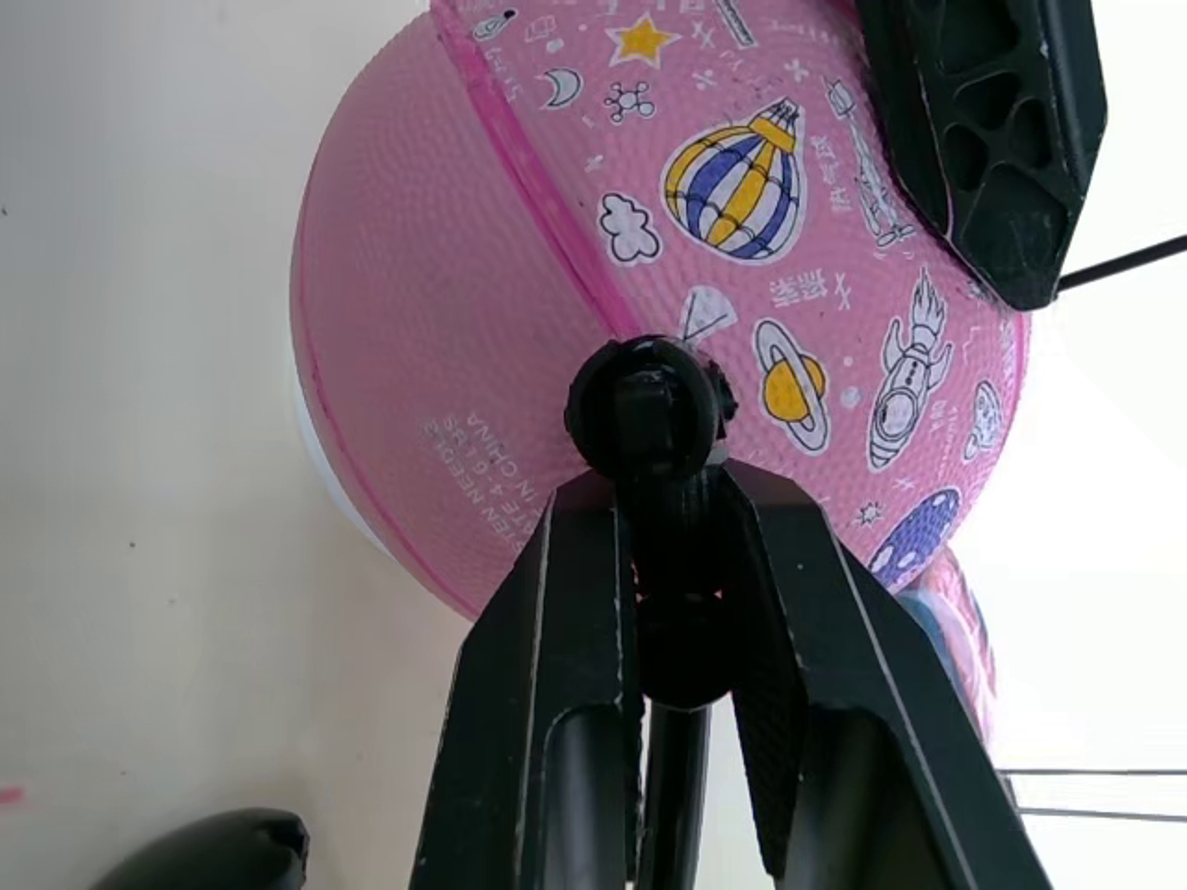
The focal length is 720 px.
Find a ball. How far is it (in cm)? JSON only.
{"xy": [549, 180], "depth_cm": 9.7}
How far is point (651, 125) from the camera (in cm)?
9.8
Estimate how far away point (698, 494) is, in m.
0.09
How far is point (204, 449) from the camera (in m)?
0.18
